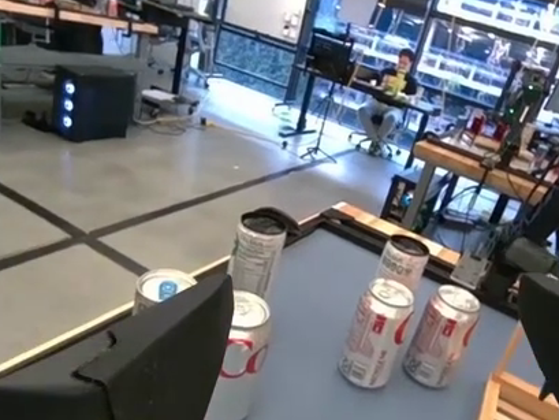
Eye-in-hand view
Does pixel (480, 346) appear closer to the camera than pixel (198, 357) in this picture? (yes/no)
no
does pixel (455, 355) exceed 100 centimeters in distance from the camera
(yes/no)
no
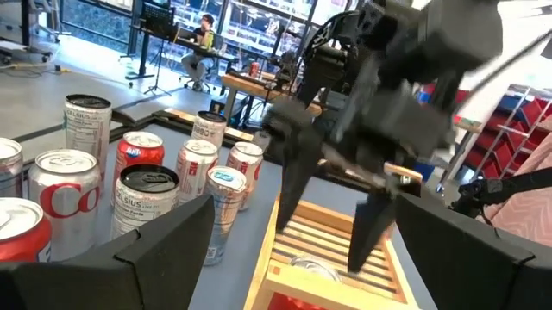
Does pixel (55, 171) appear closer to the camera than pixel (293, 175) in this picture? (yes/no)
no
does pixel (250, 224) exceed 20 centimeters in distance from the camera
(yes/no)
yes
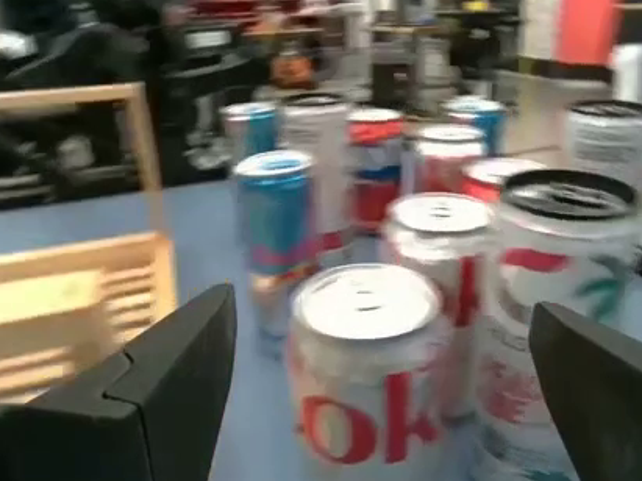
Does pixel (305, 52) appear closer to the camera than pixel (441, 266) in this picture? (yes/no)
no
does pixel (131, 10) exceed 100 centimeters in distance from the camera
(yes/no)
no
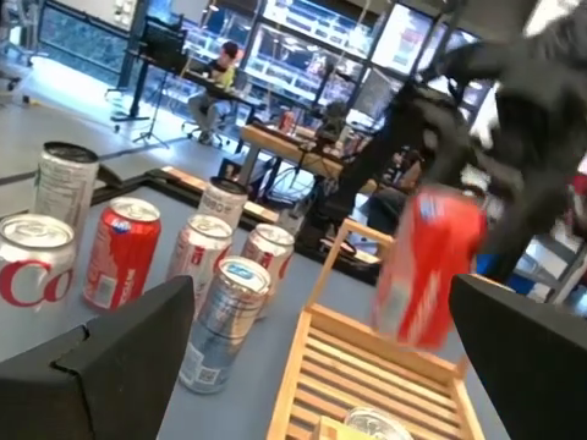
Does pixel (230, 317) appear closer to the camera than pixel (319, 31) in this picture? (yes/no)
yes
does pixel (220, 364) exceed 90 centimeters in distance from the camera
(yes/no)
no
